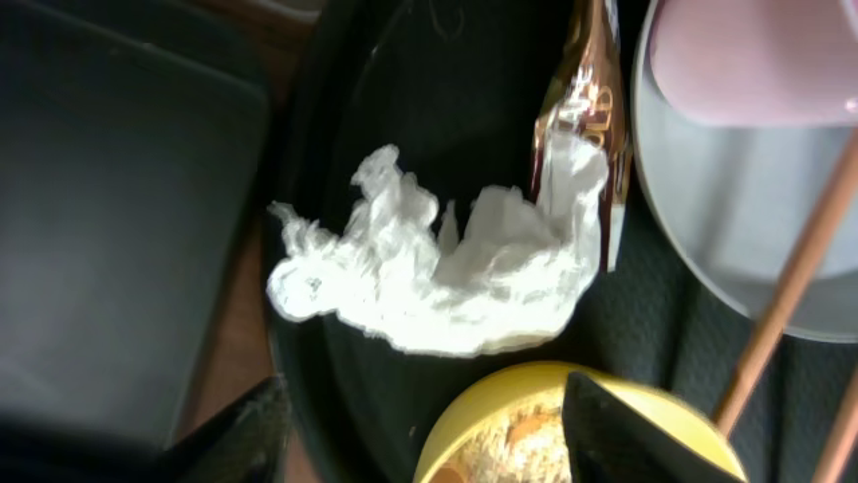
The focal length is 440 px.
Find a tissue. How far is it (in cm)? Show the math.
Position in the image: (465, 297)
Edge pixels: (278, 264), (600, 236)
Apparent size = √((600 − 278)² + (264 − 236)²) = 323 px
Actual size ≈ 10.6 cm
Distance = focal length × actual size ÷ apparent size = 440 × 10.6 ÷ 323 = 14.4 cm
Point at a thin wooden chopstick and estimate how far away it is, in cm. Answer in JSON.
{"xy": [755, 353], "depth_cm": 17.1}
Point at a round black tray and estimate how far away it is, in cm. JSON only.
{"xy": [426, 74], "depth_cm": 16.4}
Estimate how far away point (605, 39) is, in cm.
14.5
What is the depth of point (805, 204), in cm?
18.1
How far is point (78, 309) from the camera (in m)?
0.16
